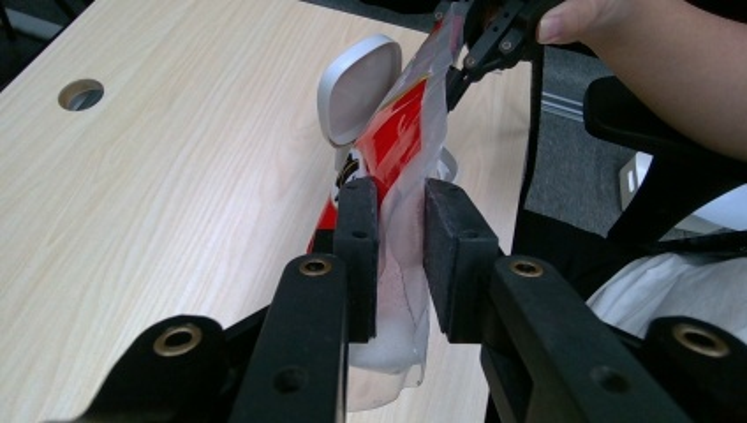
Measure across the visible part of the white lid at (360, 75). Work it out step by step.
True size ≈ 7.6 cm
Edges: (323, 130), (387, 37)
Apparent size = √((387 - 323)² + (130 - 37)²) = 113 px
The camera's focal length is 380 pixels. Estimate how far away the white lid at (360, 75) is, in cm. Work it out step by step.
Distance = focal length × true size / apparent size = 380 × 7.6 / 113 = 25.6 cm
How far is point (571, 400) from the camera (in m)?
0.048
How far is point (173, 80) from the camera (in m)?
0.460
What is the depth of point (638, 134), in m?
0.386
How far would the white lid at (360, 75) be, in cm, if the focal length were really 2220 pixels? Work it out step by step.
Distance = focal length × true size / apparent size = 2220 × 7.6 / 113 = 149.3 cm
